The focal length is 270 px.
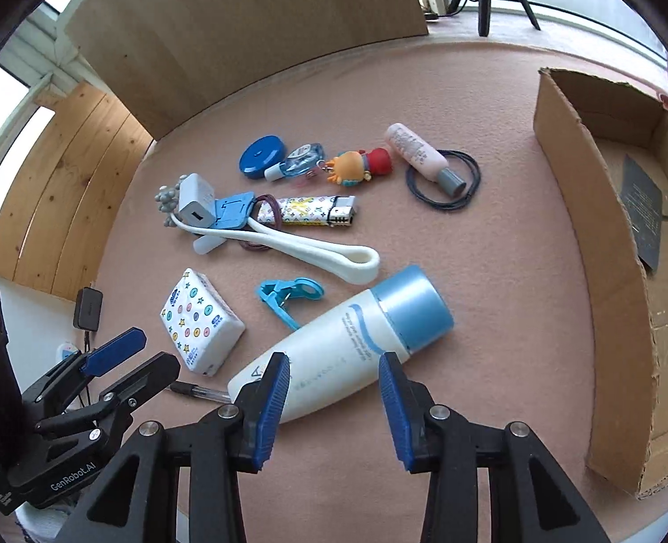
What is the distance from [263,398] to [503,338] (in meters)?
0.128

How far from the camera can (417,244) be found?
0.551 feet

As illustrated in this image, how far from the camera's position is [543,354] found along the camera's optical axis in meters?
0.116

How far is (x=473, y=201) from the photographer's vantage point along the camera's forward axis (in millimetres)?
163

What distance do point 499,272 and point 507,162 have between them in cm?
8.9

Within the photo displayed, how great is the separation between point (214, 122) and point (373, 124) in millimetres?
272

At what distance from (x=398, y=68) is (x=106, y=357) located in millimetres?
380

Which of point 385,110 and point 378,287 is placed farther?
point 385,110

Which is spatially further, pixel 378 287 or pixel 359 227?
pixel 359 227

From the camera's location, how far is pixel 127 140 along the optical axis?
41.6 cm

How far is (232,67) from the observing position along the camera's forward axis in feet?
1.073

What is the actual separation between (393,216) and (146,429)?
0.584ft

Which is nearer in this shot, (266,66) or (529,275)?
(529,275)

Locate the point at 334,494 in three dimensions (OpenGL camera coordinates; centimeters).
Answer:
(0.1, -13.9, -13.0)

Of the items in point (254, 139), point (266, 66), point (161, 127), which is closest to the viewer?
point (254, 139)

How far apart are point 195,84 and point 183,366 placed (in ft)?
1.464

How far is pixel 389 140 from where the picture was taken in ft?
0.609

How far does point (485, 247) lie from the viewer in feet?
0.493

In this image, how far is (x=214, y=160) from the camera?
0.298 meters

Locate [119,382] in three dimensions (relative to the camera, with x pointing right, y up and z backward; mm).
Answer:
(-106, -52, -96)

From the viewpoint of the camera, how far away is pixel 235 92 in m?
0.372

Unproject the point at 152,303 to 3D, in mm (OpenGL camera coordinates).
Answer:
(-203, -32, -256)

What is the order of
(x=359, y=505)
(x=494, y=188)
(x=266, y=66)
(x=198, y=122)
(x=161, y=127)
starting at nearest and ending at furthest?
(x=359, y=505)
(x=494, y=188)
(x=266, y=66)
(x=198, y=122)
(x=161, y=127)
